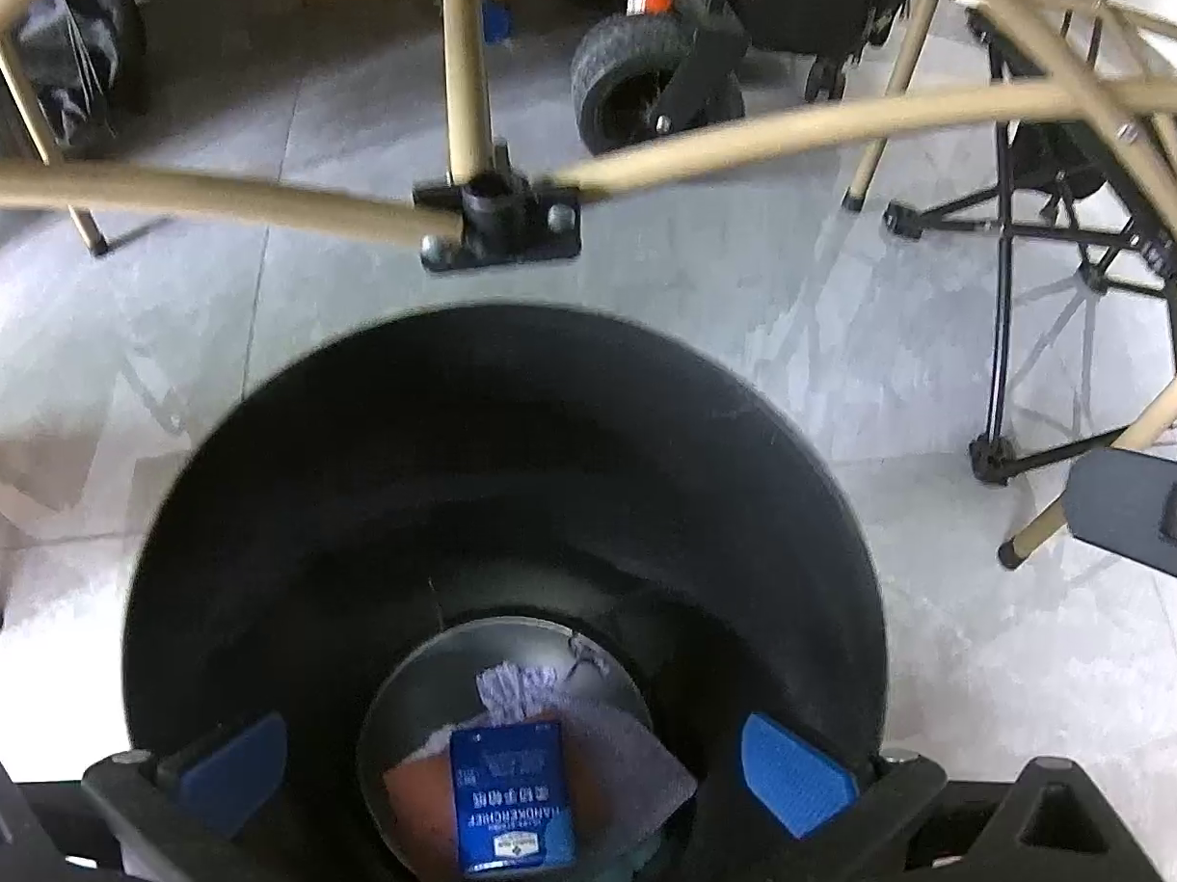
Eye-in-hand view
(1) which is nearer, the blue tissue packet @ x=512, y=797 or the black bracket @ x=502, y=222
Solution: The black bracket.
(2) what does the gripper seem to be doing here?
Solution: it seems to be picking up or dropping an item at the black bin.
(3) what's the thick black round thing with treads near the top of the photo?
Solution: a wheel
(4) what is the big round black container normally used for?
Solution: it's normally used for holding trash or other stuff.
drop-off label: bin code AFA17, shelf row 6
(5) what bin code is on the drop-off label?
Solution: AFA17
